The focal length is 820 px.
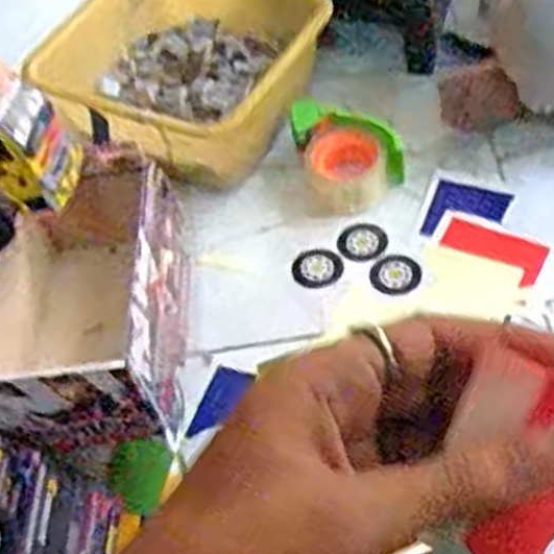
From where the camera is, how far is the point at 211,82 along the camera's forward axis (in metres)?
1.016

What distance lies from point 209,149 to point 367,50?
0.241 m

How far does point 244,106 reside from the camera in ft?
3.104

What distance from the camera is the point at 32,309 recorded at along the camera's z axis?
2.671ft

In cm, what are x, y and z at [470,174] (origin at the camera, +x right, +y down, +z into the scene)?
(22.9, -11.9, 96.9)

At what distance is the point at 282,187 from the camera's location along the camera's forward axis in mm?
989

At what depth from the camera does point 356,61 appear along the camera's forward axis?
1024mm

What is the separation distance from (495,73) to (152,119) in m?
0.377

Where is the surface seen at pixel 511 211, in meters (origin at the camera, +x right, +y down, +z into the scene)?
(0.269, -0.076, 0.928)

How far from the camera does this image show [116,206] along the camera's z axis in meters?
0.851

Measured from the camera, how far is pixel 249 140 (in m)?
0.983

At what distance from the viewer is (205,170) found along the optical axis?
3.127ft

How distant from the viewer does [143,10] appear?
1068 mm

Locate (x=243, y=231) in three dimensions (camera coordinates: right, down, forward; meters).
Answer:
(-0.033, -0.048, 0.962)
